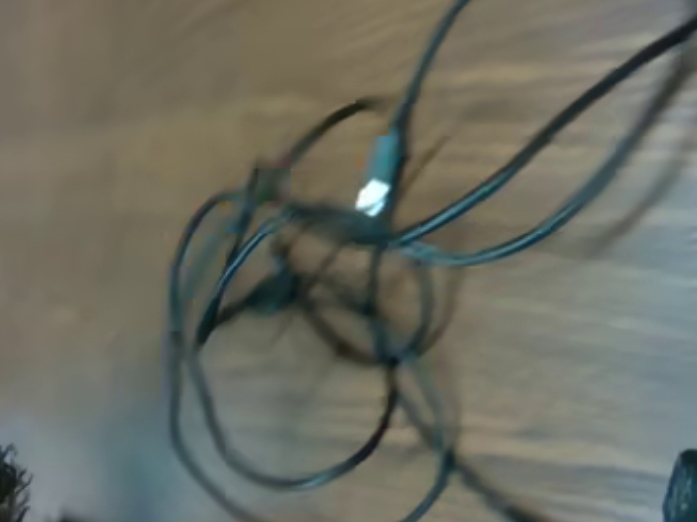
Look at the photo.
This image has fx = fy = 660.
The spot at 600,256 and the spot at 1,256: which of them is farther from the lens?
The spot at 1,256
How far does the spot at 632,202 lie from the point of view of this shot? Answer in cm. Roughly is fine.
Approximately 26 cm
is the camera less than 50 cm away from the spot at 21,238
No
